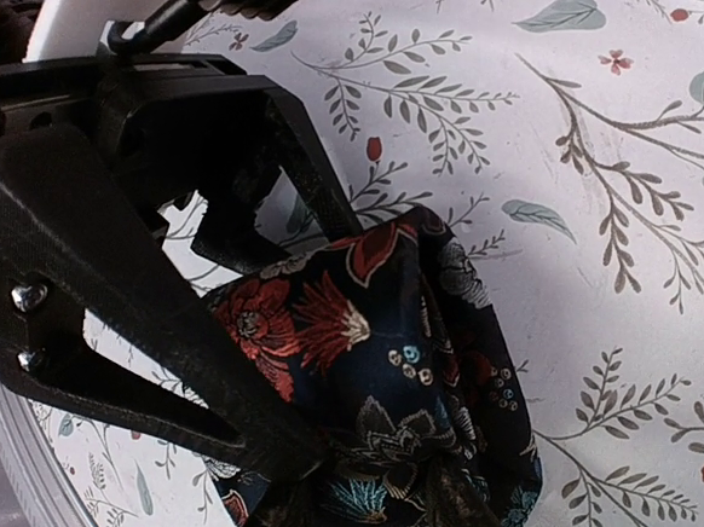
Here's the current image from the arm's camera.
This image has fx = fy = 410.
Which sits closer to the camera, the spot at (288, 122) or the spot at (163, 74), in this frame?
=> The spot at (163, 74)
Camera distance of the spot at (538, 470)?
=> 10.2 centimetres
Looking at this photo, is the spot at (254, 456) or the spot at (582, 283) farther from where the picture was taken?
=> The spot at (582, 283)
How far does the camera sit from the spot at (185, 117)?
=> 9.4 centimetres
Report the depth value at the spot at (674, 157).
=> 9.7 centimetres
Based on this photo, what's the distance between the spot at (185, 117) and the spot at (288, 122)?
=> 3.3 centimetres
